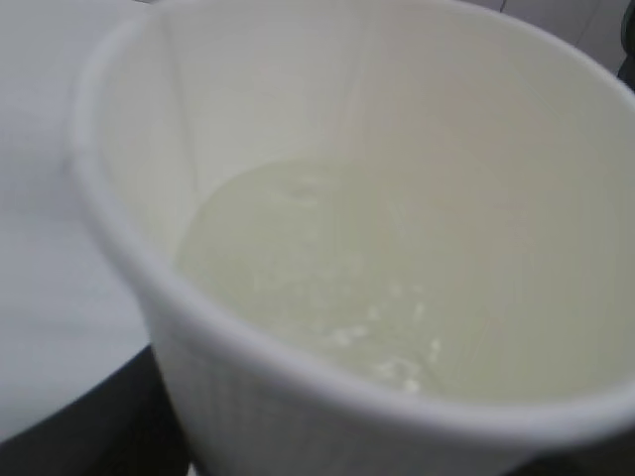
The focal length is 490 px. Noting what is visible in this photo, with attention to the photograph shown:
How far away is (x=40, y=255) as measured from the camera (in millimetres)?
261

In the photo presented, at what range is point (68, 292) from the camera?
24.8 centimetres

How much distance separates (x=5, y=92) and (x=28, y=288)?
19.5cm

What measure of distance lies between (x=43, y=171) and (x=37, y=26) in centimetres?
21.8

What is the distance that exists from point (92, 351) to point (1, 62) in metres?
0.29

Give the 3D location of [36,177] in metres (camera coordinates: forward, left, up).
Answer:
(0.304, 0.174, 0.028)

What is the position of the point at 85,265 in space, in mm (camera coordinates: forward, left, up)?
(262, 124, -23)

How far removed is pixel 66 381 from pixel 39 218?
0.355 feet

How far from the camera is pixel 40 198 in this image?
29.1cm

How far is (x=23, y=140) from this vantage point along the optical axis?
1.075 ft

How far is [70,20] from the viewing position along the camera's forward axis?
1.545 feet

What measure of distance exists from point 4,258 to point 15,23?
0.974 ft

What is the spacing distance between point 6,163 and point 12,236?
68mm

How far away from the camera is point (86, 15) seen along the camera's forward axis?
0.48m

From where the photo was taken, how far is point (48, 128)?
1.123 ft

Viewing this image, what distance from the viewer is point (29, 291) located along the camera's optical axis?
0.800ft

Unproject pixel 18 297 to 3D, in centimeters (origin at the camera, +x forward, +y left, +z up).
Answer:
(24.0, 14.6, -3.6)

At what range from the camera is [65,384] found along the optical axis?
0.703 ft
